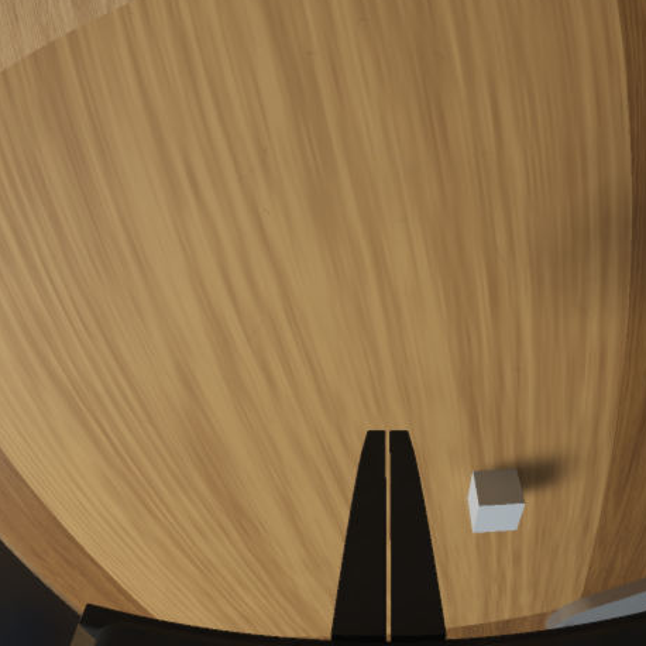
* **Camera frame vertical offset sign from the gripper axis for the cube at (495, 501):** down
* **fingertip-to-cube at (495, 501) lateral offset:** right 5.1 centimeters
* **the point at (313, 447) alignment move from the gripper axis:** left 3.4 centimeters, down 6.5 centimeters
* **the cube at (495, 501) z distance from camera:** 21.0 centimeters
* **sideways and up-down gripper shift to the point at (96, 33):** left 10.1 centimeters, up 11.9 centimeters
* **left or right from the gripper to the point at (160, 371):** left
